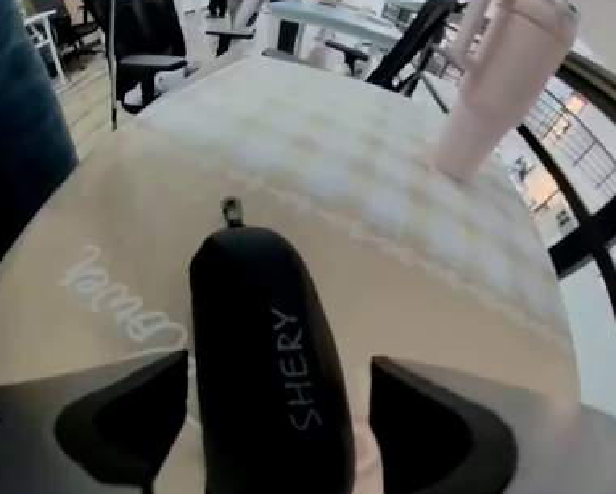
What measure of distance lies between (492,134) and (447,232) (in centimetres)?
13.8

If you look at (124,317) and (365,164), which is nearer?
(124,317)

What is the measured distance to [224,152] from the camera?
235mm

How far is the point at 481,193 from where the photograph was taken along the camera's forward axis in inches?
12.61

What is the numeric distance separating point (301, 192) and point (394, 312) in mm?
136

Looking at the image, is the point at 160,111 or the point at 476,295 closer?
the point at 476,295

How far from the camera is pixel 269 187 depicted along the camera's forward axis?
224mm

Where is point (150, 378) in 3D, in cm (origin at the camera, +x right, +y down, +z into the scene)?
(-4.6, 4.1, 5.9)

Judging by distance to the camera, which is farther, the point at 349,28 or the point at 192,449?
the point at 349,28

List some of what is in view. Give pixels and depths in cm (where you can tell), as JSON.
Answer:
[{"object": "black glasses case", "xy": [272, 378]}, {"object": "beige tablecloth", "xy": [401, 195], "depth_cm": 26.6}]

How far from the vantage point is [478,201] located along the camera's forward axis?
306mm

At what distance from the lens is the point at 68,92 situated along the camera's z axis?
1232 millimetres

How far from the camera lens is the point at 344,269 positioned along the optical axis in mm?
198

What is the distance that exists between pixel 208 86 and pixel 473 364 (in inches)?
18.38

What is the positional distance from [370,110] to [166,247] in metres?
0.378

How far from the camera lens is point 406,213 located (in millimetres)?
252

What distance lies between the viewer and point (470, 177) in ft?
1.050

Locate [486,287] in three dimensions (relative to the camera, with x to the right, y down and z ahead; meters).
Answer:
(0.186, 0.042, 0.227)
